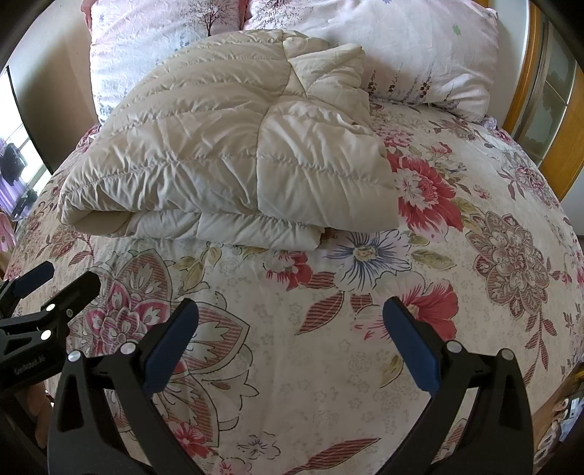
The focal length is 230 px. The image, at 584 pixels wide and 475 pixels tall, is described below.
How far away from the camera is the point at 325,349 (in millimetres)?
114

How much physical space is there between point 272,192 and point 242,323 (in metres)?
0.077

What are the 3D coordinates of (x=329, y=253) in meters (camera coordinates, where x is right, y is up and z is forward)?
(0.026, -0.009, 0.149)

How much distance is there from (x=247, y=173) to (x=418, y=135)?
0.263 m

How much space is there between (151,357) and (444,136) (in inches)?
15.18

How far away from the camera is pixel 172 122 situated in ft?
0.343

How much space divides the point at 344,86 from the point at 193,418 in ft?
0.838

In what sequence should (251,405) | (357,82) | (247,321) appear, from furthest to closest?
(357,82) → (247,321) → (251,405)

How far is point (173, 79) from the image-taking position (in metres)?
0.129

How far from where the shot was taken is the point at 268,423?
0.089 m

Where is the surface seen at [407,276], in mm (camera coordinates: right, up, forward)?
(79, -24, 135)

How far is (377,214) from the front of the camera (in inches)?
4.49

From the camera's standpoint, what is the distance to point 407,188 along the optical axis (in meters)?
0.183

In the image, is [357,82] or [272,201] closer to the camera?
[272,201]

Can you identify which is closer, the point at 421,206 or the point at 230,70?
the point at 230,70

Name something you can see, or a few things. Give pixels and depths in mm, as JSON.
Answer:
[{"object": "cream puffer jacket", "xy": [234, 157], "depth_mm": 102}]

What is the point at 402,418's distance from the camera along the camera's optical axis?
0.083 metres

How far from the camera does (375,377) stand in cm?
10.1
